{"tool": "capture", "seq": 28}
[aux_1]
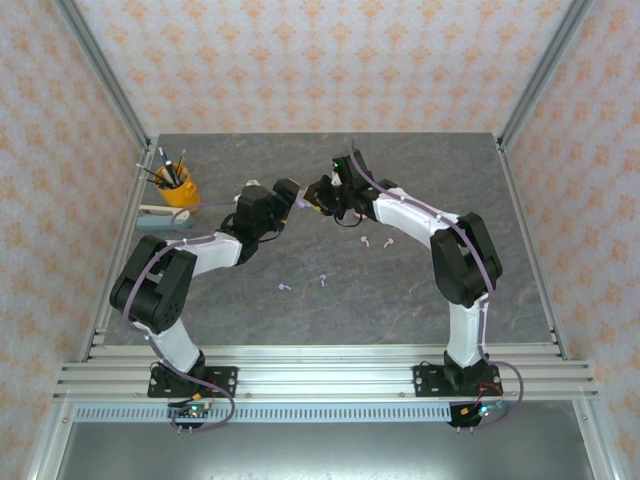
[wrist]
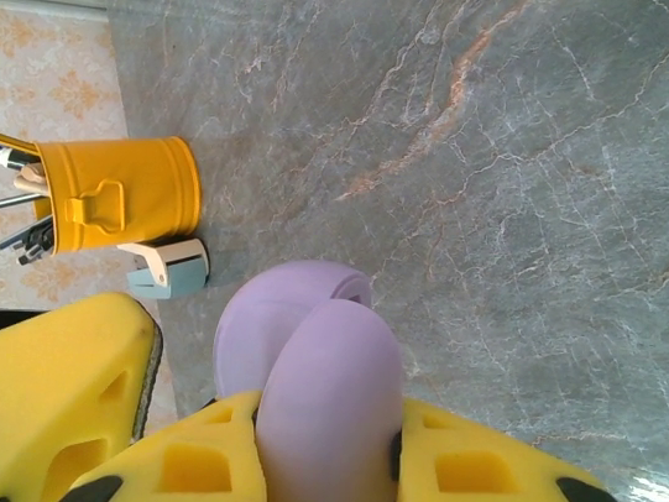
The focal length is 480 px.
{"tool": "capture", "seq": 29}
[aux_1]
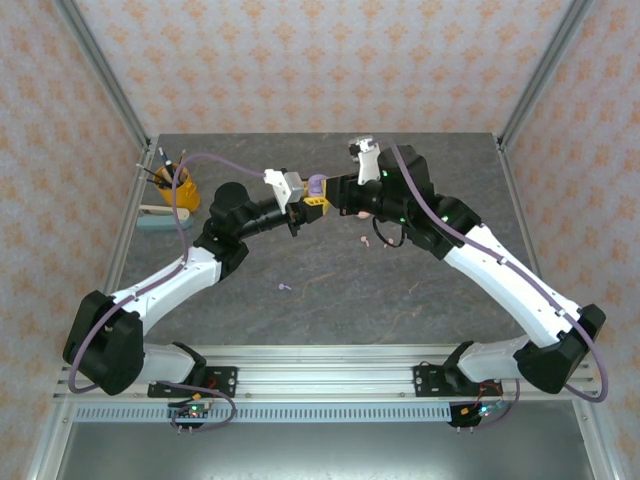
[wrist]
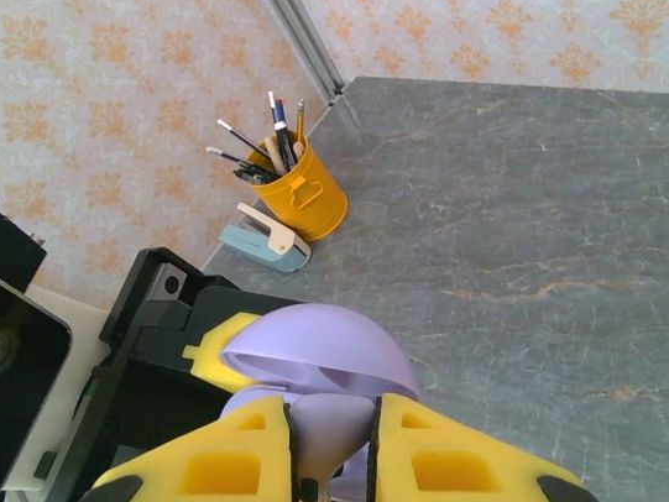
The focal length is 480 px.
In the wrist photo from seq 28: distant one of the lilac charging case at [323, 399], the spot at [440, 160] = spot at [440, 160]
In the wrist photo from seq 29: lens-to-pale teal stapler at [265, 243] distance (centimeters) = 63.1
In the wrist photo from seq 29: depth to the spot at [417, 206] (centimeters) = 59.6
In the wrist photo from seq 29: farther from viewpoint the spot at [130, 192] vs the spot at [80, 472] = spot at [130, 192]
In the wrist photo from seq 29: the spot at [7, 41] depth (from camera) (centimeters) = 53.7
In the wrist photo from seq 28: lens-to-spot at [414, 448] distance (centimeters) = 7.0
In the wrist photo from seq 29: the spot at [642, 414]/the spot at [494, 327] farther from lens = spot at [494, 327]
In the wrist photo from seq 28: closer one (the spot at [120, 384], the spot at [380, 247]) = spot at [120, 384]
